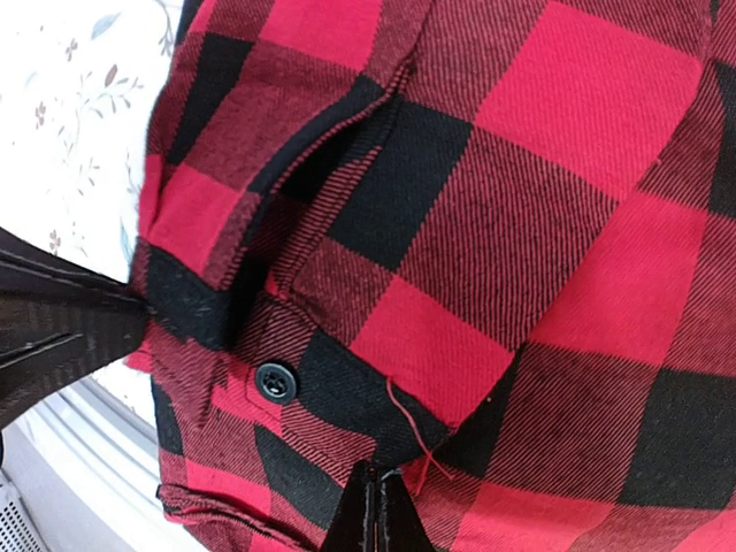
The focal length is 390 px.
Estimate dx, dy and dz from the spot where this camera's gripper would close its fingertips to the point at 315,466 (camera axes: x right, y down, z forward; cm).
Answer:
(-1.7, 0.4, 1.2)

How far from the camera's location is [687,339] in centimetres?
7.5

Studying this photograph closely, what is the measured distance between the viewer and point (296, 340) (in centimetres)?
9.2

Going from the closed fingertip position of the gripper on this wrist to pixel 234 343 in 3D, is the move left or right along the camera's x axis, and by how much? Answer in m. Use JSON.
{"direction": "left", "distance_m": 0.037}

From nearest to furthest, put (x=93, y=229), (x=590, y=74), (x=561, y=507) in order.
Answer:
(x=590, y=74), (x=561, y=507), (x=93, y=229)

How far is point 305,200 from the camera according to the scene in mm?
88

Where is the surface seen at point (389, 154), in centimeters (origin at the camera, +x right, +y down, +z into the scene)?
(0.4, -2.6, 8.1)

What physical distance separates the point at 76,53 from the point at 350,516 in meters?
0.23

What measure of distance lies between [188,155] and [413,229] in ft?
0.19

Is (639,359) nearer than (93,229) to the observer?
Yes

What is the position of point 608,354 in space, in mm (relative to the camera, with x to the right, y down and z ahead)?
(59, 20, 83)

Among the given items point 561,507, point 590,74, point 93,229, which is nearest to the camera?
point 590,74

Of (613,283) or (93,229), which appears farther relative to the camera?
(93,229)

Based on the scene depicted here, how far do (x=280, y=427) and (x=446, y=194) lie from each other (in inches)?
3.00

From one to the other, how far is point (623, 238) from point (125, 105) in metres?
0.18

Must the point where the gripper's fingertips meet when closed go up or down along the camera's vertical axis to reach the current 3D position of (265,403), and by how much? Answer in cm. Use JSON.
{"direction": "up", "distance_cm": 1.8}

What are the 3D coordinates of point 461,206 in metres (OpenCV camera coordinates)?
(0.019, -0.014, 0.077)

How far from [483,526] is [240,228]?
0.346 feet

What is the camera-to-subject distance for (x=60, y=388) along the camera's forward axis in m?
0.08

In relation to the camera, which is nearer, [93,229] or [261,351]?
[261,351]

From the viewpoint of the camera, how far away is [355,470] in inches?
3.33

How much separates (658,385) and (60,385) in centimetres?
15.5

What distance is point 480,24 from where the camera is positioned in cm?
7.2

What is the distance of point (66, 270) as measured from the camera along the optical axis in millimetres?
74

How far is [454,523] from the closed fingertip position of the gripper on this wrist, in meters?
0.03

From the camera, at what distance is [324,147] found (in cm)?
8.4

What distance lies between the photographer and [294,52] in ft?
0.27
